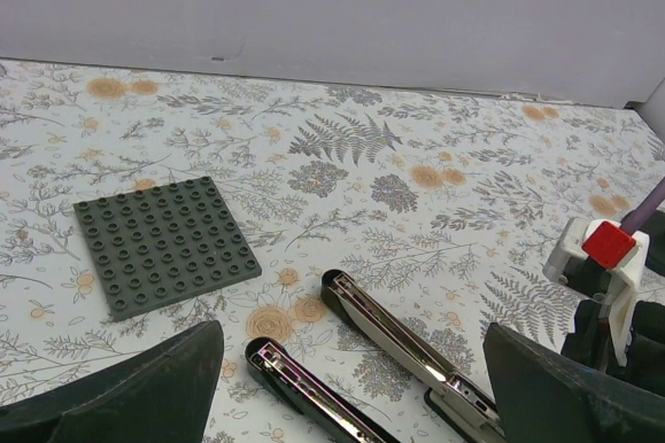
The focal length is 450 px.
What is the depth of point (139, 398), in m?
0.093
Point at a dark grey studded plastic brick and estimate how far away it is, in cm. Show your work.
Position in the image: (167, 246)
Endpoints: (94, 263), (232, 218)
Size in pixels = √((232 − 94)² + (263 − 218)²) = 145 px
Actual size ≈ 12.4 cm
Depth = focal length × actual size / size in pixels = 450 × 12.4 / 145 = 38.5 cm
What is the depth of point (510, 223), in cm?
54.9
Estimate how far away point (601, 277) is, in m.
0.235
